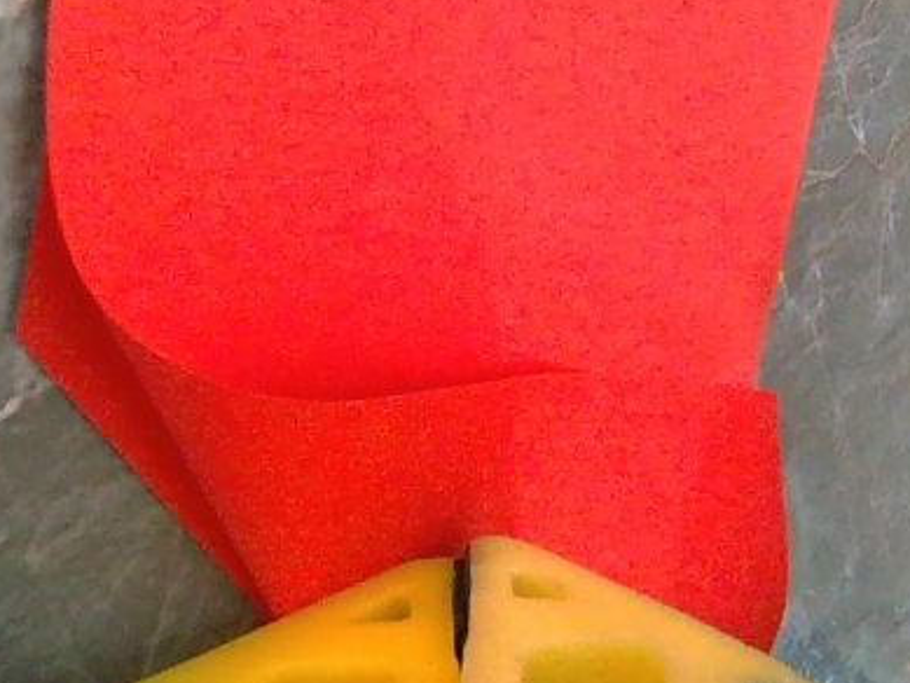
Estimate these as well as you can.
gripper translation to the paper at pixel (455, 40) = 0.1 inches left, then 2.1 inches up, then 0.6 inches forward
